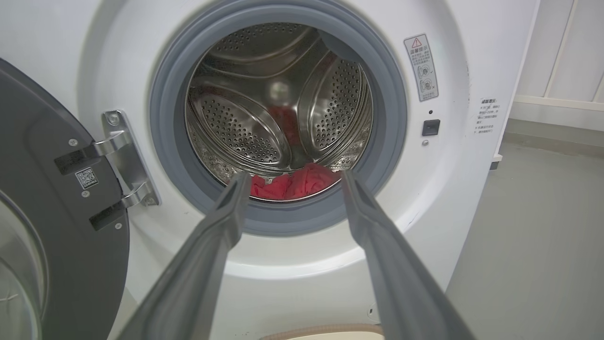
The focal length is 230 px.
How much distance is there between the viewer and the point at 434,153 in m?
0.337

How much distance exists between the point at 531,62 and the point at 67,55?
1834 millimetres

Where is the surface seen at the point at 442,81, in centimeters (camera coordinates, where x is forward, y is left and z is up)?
(29.1, -18.3, 10.5)

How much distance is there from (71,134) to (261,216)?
26.4 cm

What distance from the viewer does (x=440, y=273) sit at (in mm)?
443

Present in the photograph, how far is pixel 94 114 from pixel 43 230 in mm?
139

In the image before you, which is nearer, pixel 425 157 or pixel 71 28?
pixel 71 28

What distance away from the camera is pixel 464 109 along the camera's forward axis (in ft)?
0.966

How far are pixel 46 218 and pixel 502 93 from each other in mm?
535

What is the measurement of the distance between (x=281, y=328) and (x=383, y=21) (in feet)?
1.889

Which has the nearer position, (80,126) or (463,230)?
(80,126)

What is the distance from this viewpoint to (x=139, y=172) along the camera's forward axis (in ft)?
1.037

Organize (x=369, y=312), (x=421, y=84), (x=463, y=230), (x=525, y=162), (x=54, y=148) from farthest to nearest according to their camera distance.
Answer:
(x=525, y=162), (x=369, y=312), (x=463, y=230), (x=421, y=84), (x=54, y=148)

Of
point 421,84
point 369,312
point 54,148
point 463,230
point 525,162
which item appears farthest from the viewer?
point 525,162

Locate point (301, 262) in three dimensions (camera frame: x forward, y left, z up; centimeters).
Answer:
(41.6, -0.3, -17.9)

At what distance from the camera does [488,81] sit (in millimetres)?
275

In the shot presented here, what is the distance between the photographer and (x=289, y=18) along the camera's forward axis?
0.816 feet

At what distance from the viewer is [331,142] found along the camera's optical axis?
2.474 ft

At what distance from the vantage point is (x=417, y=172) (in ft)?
1.152

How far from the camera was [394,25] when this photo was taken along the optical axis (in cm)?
25.9

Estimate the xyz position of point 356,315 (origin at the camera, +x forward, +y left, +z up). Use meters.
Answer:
(0.486, -0.120, -0.325)

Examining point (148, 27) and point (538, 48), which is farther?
point (538, 48)

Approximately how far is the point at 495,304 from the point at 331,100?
26.92 inches
